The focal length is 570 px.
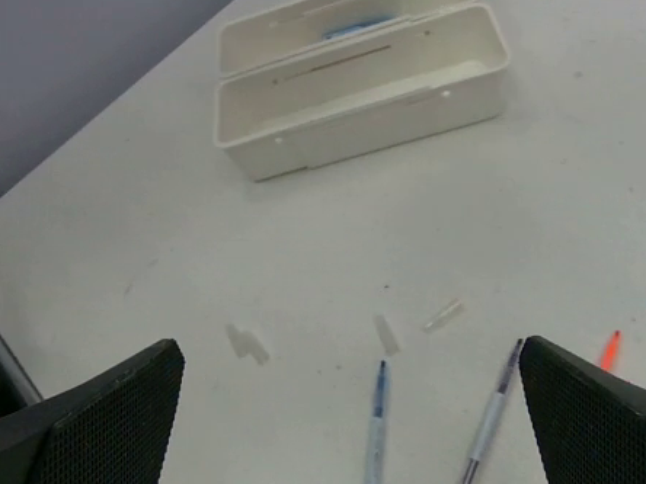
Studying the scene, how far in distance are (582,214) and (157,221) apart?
15.67 inches

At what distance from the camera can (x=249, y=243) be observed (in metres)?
0.531

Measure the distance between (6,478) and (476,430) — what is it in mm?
343

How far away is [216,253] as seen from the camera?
21.15 inches

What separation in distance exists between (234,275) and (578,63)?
14.80 inches

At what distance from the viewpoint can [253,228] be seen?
0.540 meters

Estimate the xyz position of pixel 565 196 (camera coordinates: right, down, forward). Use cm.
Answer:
(19.6, -3.6, 45.4)

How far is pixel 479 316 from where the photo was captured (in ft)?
1.375

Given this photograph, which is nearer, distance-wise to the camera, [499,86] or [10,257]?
[499,86]

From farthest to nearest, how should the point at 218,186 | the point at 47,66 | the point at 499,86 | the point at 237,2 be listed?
the point at 237,2, the point at 47,66, the point at 218,186, the point at 499,86

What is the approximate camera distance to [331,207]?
526 millimetres

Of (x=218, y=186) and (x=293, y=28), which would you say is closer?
(x=218, y=186)

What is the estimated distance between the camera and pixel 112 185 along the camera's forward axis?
0.642 metres

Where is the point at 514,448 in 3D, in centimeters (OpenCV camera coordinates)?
(12.5, 13.5, 35.9)

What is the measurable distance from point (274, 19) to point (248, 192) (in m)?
0.200

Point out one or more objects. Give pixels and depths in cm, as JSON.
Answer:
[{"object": "thin orange pen", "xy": [610, 349], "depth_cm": 37.2}]

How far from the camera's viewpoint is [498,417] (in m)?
0.372

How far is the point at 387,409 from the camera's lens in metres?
0.401
